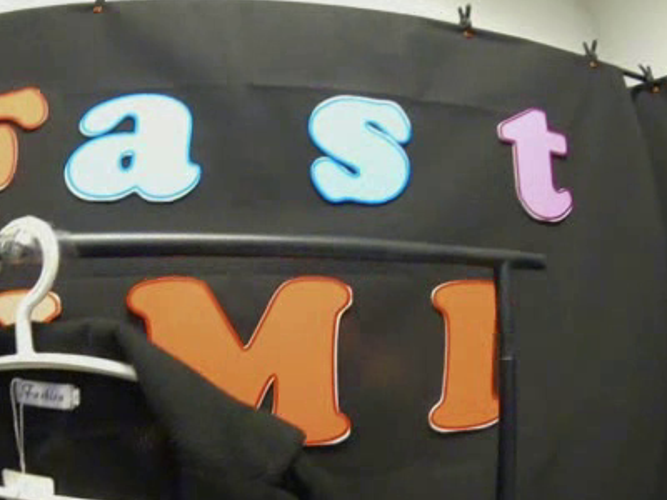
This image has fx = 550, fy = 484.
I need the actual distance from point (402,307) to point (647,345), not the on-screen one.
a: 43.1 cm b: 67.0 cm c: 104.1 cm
b
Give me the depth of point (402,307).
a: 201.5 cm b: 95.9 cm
b
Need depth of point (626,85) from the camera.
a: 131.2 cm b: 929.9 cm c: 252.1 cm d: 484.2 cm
a
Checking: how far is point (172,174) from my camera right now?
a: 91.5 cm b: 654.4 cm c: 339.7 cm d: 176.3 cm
a
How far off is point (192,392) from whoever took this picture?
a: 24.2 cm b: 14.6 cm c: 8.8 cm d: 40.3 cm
a
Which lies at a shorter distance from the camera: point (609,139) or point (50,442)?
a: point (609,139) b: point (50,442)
b
